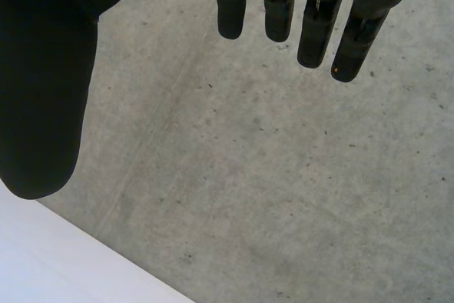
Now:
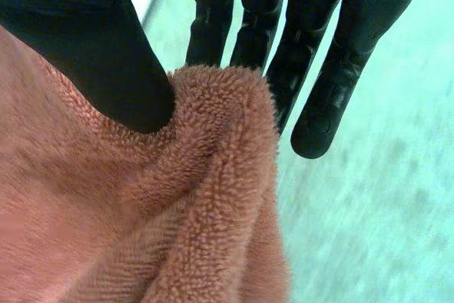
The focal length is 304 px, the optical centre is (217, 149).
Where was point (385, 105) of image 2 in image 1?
[244, 50]
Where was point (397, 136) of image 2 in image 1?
[249, 75]
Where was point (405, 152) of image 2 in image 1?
[252, 88]
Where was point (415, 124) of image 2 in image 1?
[262, 68]
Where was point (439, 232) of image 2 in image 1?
[262, 147]
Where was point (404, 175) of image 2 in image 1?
[248, 105]
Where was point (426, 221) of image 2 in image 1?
[256, 139]
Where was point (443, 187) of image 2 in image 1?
[271, 116]
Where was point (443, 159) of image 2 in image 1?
[274, 96]
